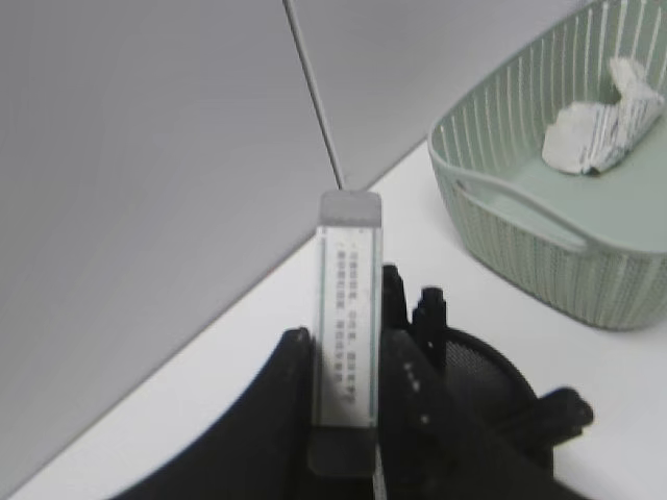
1. Quick one: the spot at pixel column 366, row 473 nearer the lens than the spot at pixel column 203, row 122? Return JSON.
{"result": true}
2. Compared with the spot at pixel column 588, row 50, is the spot at pixel column 567, row 427 closer to the camera? Return JSON.
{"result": true}
3. How far apart, point to point, are the spot at pixel column 567, row 427 and the spot at pixel column 618, row 53 in cm? Return JSON.
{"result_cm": 29.3}
